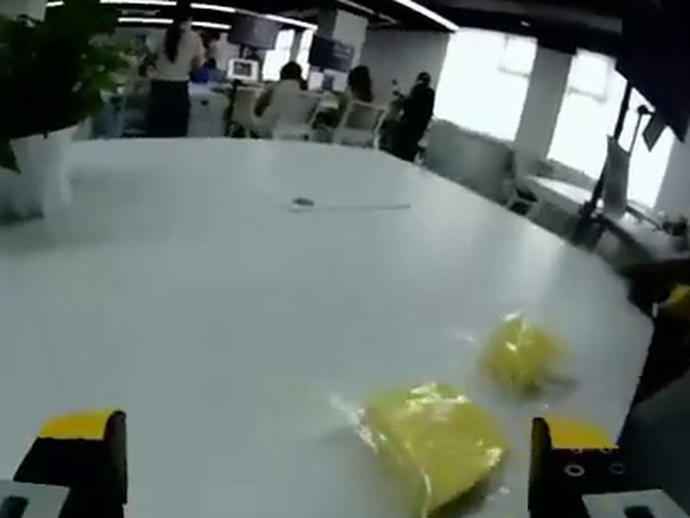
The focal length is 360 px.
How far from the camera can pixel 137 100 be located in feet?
7.770

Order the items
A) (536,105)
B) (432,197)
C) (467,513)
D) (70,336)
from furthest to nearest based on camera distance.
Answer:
1. (536,105)
2. (432,197)
3. (70,336)
4. (467,513)

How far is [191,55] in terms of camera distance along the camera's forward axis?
2.195m

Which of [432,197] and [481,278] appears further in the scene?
[432,197]

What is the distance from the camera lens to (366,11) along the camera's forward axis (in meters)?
5.066

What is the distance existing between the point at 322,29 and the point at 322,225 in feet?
21.460

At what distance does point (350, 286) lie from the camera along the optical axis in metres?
0.420

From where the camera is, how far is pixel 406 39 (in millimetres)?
5530

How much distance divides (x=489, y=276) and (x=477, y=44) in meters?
5.646

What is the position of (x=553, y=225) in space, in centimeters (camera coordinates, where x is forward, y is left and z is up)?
(207.8, -138.3, 20.8)

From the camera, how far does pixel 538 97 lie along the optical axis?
4153mm

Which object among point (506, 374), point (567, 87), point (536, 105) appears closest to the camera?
point (506, 374)

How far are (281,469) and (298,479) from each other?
0.042ft

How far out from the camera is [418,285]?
462 mm

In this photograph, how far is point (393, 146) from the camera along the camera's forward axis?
3937mm

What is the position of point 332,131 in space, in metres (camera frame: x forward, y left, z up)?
(3.151, 0.110, 1.170)

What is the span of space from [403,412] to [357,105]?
10.288ft

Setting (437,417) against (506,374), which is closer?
(437,417)

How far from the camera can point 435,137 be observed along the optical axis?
1.609m

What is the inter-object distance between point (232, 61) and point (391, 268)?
3.285m

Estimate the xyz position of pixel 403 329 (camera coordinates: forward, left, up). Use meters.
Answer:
(0.368, -0.061, -0.074)

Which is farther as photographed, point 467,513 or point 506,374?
point 506,374

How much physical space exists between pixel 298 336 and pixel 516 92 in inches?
212.63
